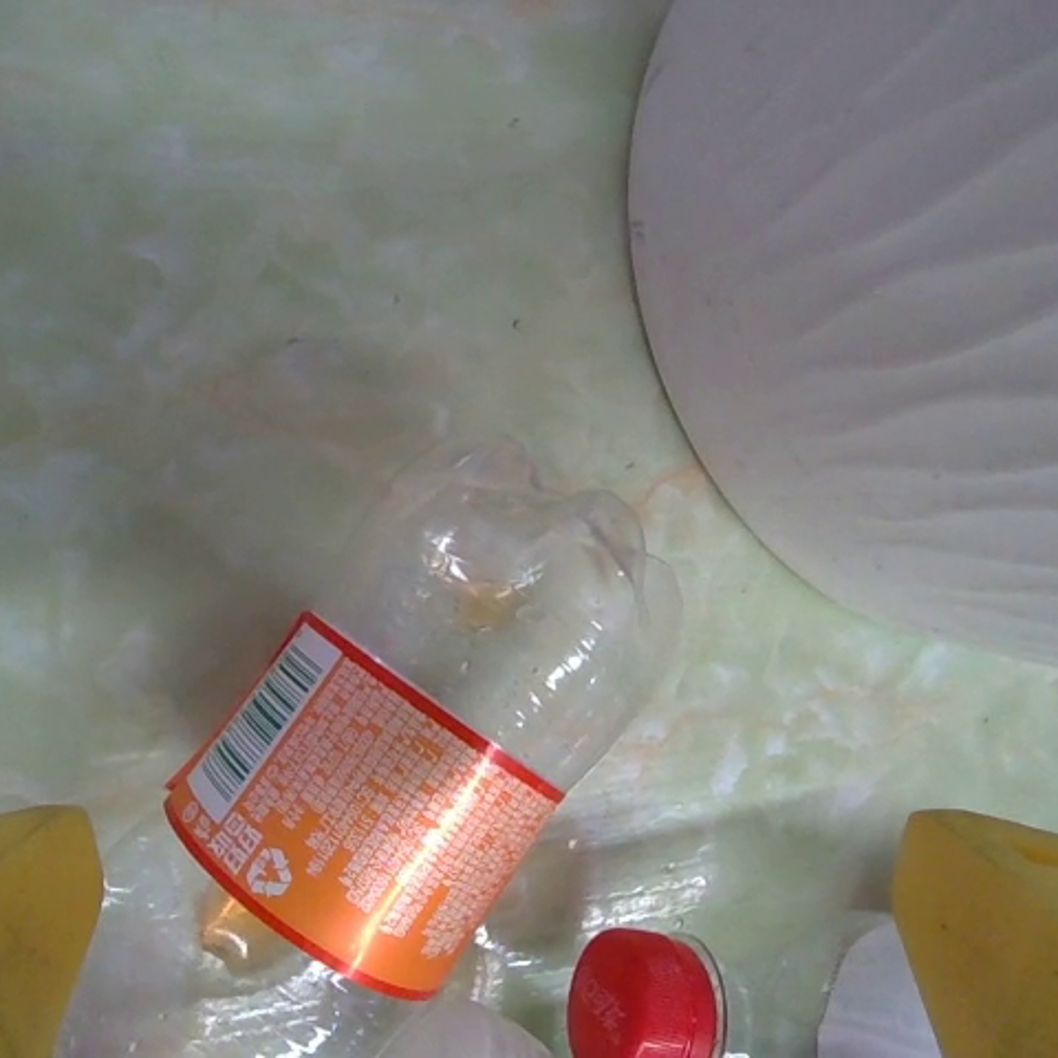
(1) Before the grasp: does the orange label fit within a 90 mm grip aperture? Yes or no?
Solution: Yes
